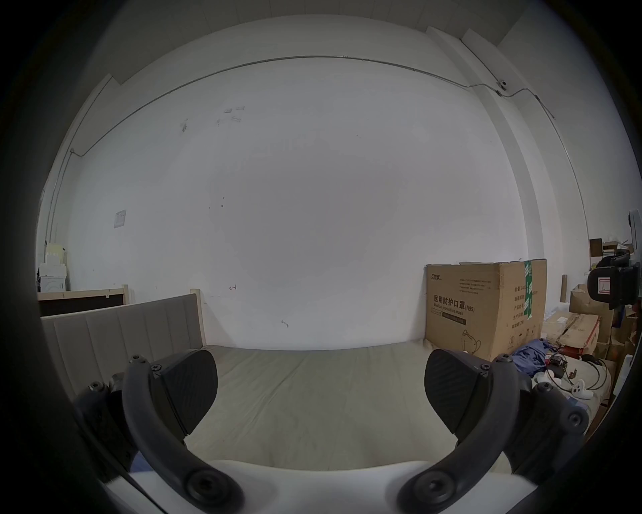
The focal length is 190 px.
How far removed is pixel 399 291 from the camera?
1.136 m

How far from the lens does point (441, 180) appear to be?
3.837 feet

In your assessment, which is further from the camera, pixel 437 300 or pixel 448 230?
pixel 448 230

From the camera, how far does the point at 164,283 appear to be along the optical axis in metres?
1.114

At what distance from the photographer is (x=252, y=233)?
1.146 meters

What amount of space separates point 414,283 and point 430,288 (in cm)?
11.2

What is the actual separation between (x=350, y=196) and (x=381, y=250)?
15.53 inches

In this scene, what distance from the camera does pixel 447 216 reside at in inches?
45.60

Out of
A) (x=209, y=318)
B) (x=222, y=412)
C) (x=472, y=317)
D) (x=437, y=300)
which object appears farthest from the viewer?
(x=209, y=318)

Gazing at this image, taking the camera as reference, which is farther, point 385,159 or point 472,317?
point 385,159

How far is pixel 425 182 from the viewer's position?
116.9 cm

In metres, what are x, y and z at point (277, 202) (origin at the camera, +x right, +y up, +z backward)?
(-0.282, 0.350, -1.158)

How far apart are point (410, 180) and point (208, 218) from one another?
143.7cm

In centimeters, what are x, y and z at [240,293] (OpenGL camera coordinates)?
(-51.8, -22.9, -112.5)

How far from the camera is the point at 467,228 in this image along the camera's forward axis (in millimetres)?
1153

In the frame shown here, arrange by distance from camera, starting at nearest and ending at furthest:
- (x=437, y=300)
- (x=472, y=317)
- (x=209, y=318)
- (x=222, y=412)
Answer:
(x=222, y=412) < (x=472, y=317) < (x=437, y=300) < (x=209, y=318)

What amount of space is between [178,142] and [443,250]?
235.9cm

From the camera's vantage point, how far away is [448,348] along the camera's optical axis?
0.833 m

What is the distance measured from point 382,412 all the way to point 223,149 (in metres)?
1.801

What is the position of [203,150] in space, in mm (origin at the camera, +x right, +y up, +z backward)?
(-955, 865, -1175)

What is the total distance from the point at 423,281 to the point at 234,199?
4.538 feet

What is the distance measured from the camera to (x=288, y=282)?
3.716 ft

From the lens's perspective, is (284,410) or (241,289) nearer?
(284,410)
